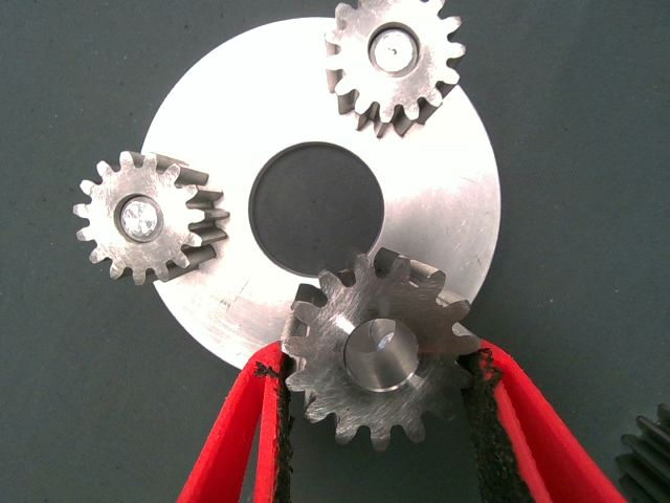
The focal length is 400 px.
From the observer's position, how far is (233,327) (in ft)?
0.498

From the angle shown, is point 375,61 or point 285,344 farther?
point 375,61

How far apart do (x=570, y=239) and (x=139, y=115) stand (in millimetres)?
174

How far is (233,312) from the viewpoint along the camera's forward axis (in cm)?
15.1

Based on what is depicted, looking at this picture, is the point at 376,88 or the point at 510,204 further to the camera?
the point at 510,204

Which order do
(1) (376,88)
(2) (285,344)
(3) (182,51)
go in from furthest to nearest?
1. (3) (182,51)
2. (1) (376,88)
3. (2) (285,344)

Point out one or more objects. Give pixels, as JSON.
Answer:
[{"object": "smaller gear", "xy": [372, 351]}]

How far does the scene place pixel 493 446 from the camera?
7.2 centimetres

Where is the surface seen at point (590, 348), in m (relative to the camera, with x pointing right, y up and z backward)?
(0.102, -0.042, -0.164)

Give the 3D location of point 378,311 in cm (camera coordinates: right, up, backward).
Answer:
(0.7, -1.3, -8.1)

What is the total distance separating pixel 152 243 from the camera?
4.88 inches

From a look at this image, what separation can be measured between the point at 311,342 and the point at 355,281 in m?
0.015

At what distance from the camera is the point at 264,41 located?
0.467 ft

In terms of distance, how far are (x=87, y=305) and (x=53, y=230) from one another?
0.106 feet

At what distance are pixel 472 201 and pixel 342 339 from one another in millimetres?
92

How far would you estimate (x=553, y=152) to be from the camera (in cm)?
15.4

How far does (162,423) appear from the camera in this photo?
0.544 ft

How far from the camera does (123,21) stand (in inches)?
5.86
